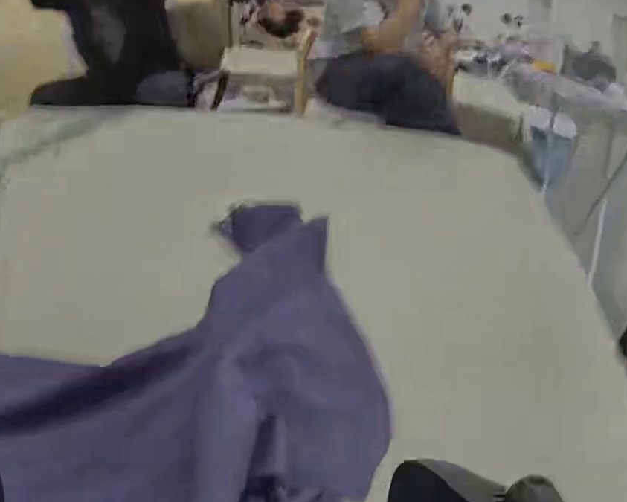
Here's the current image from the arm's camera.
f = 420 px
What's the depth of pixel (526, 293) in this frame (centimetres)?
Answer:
53.9cm
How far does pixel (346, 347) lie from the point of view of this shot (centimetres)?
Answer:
41.0cm
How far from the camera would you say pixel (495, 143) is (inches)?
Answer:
68.2in
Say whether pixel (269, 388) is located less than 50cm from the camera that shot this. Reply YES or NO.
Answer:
YES
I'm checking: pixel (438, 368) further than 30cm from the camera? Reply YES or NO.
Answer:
YES
